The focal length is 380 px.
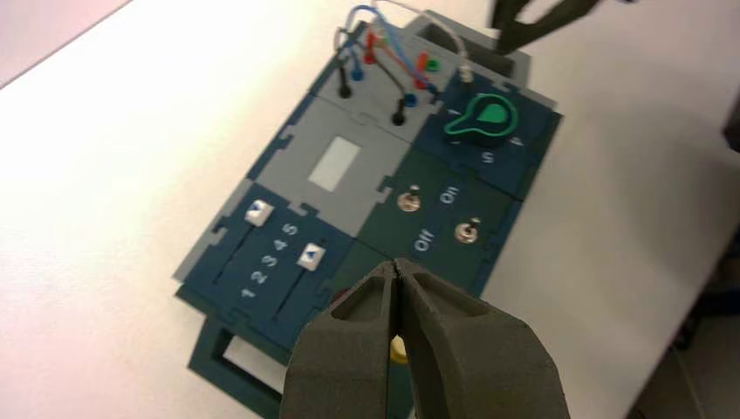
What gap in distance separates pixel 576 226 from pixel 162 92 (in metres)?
0.50

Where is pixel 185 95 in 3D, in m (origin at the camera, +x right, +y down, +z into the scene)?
(-0.219, -0.138, 0.450)

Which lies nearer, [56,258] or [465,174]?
[465,174]

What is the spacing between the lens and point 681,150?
44.0 cm

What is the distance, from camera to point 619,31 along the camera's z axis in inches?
19.36

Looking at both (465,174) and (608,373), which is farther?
(608,373)

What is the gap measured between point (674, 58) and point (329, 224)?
1.647ft

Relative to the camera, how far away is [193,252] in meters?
0.30

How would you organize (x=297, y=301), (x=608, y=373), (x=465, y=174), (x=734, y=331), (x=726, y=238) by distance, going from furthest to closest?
(x=734, y=331)
(x=726, y=238)
(x=608, y=373)
(x=465, y=174)
(x=297, y=301)

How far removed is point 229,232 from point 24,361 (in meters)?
0.25

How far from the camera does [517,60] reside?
36.8cm

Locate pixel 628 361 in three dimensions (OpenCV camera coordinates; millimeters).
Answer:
(256, 149, 369)

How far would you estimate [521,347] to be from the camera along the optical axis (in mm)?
74

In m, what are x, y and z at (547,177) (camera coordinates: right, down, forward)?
(0.202, -0.038, 0.427)

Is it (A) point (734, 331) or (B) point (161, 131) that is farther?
(A) point (734, 331)

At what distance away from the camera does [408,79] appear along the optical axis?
0.36 meters

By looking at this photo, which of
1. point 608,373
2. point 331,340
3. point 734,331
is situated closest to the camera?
point 331,340

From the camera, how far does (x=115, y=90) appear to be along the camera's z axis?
1.478 ft

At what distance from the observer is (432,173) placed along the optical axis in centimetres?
33.0

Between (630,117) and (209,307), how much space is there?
50.4 centimetres

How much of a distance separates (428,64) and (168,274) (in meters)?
0.34

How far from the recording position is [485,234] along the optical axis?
314 millimetres

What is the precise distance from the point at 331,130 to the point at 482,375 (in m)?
0.29
